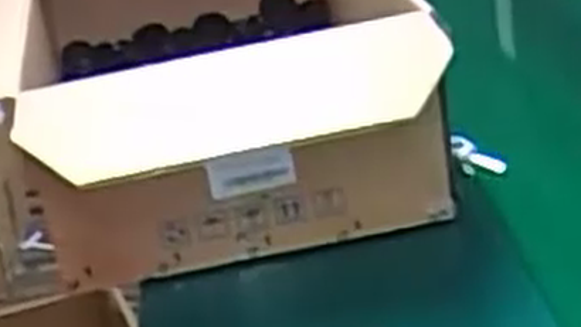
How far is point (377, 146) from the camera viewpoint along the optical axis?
1062 mm

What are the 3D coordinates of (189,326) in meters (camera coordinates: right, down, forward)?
(-0.091, 0.147, 1.032)

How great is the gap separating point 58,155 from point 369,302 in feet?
1.083

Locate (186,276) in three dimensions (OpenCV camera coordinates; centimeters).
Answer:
(-10.0, 11.0, 110.4)

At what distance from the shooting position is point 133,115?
3.679 feet

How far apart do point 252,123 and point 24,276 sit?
1.591m

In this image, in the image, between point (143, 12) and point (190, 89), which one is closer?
point (190, 89)

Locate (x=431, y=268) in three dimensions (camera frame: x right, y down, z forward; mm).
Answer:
(131, 98, 1098)

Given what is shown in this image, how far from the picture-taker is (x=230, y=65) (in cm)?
106.2

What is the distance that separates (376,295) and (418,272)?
0.209ft

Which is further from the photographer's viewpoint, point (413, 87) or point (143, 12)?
point (143, 12)

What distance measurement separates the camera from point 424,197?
1109mm

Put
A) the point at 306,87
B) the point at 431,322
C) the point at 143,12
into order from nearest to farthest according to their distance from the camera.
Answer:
the point at 431,322
the point at 306,87
the point at 143,12

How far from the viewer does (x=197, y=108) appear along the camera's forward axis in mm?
1111

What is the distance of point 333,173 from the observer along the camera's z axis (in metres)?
1.084

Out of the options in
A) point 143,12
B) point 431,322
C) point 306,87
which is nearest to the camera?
point 431,322

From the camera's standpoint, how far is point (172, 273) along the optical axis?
3.654ft

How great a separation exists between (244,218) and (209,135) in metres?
0.099

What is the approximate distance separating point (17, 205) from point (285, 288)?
5.517 feet

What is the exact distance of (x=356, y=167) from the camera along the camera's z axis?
42.59 inches

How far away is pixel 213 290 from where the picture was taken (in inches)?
42.56

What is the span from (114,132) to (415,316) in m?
0.354

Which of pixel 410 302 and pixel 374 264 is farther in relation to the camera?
pixel 374 264
